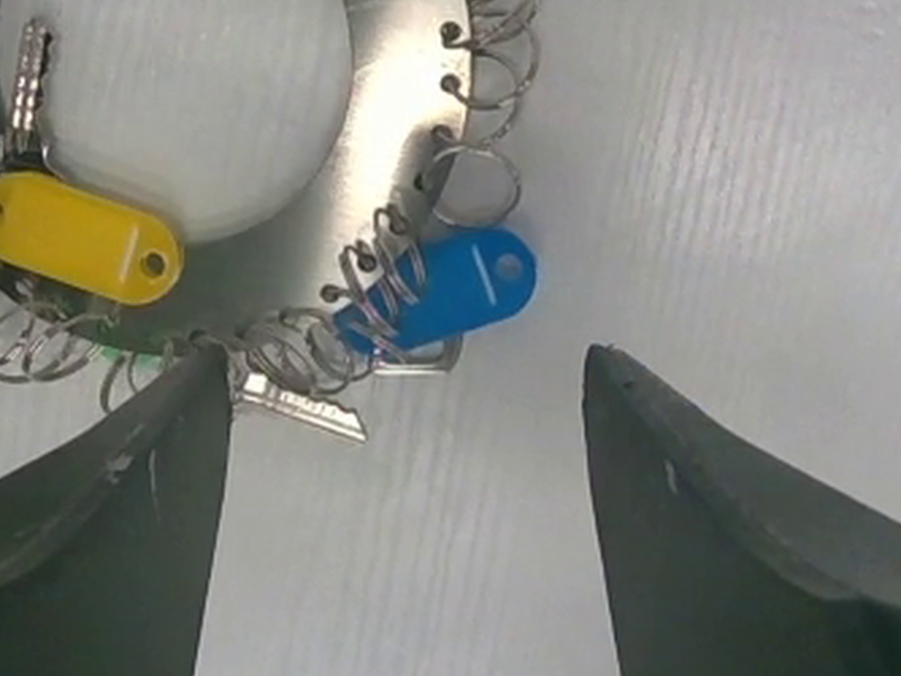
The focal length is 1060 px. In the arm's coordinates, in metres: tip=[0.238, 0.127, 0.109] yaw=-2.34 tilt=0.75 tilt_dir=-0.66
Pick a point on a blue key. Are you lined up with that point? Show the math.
Blue key: pixel (453, 287)
Spot straight below the gripper: (452, 257)
Offset right in the picture ≈ 0.000 m
Offset up in the picture ≈ -0.007 m
Picture right, in the arm's axes = (cos(yaw), sin(yaw)) = (cos(-2.34), sin(-2.34)) = (-0.696, -0.718)
Picture up, in the arm's axes = (-sin(yaw), cos(yaw)) = (0.718, -0.696)
Move = offset right × picture right + offset up × picture up = 0.000 × (-0.696, -0.718) + (-0.007) × (0.718, -0.696) = (-0.005, 0.005) m
New position = tip + move = (0.238, 0.127) + (-0.005, 0.005) = (0.233, 0.132) m
Length of the move = √((-0.005)² + 0.005²) = 0.007 m
Lined up (within 0.02 m)? 0.007 < 0.02, so yes
